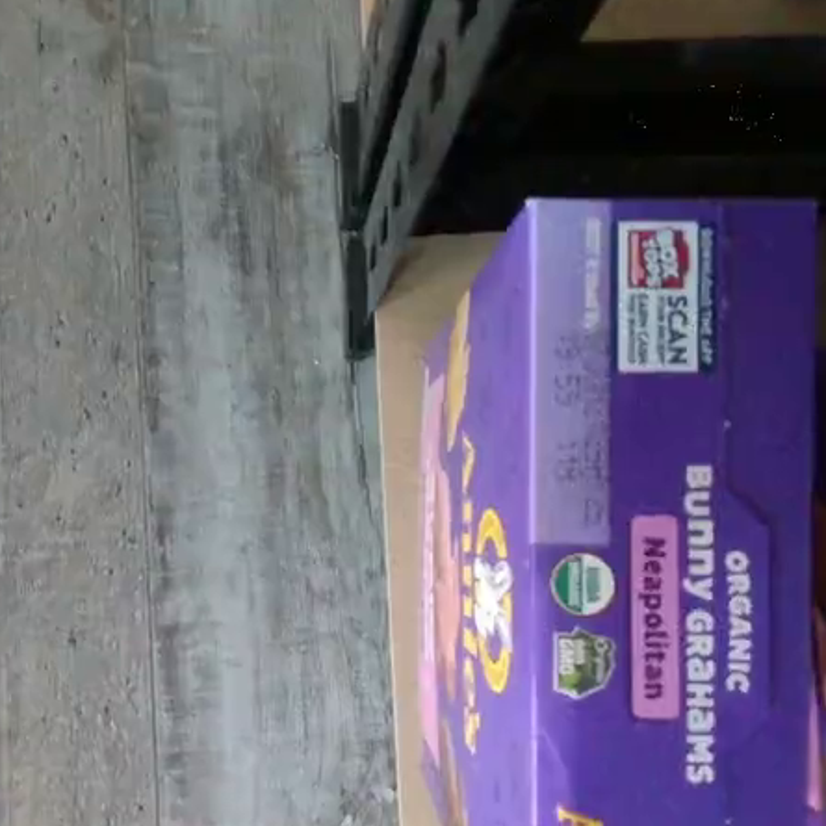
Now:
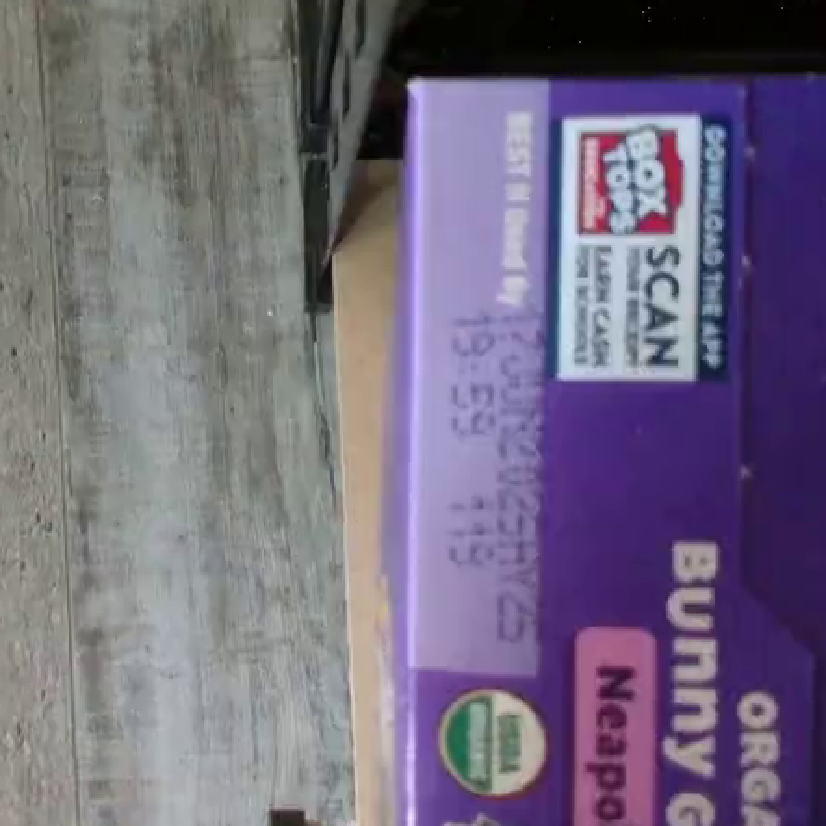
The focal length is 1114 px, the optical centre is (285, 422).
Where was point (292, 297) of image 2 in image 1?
[334, 349]
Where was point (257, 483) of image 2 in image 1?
[306, 502]
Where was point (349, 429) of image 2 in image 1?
[390, 449]
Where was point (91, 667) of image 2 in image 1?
[168, 657]
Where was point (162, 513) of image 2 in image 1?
[227, 528]
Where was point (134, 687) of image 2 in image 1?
[204, 674]
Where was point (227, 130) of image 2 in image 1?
[280, 214]
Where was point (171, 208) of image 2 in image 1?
[235, 276]
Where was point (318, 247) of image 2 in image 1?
[358, 307]
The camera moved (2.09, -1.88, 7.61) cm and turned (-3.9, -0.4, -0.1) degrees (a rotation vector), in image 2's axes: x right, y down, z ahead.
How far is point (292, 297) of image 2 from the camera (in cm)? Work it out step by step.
In image 1: (334, 349)
Lens distortion: small
With the camera's turn undone = (334, 349) rotated by (3.9, 0.4, 0.1) degrees = (342, 272)
Shift in x = 342 − 292 = 50 px
Pixels from centre = 342 − 285 = 57 px
Depth = (focal length × move right − pixels from centre × move ahead) / shift = (1114 × 2.09 − 57 × 7.61) / 50 = (2328.26 − 433.77) / 50 = 1894.49 / 50 = 37.9 cm
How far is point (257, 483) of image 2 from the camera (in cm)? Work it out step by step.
In image 1: (306, 502)
Lens distortion: small
With the camera's turn undone = (306, 502) rotated by (3.9, 0.4, 0.1) degrees = (314, 426)
Shift in x = 314 − 257 = 57 px
Pixels from centre = 314 − 285 = 29 px
Depth = (focal length × move right − pixels from centre × move ahead) / shift = (1114 × 2.09 − 29 × 7.61) / 57 = (2328.26 − 220.69) / 57 = 2107.57 / 57 = 37.0 cm
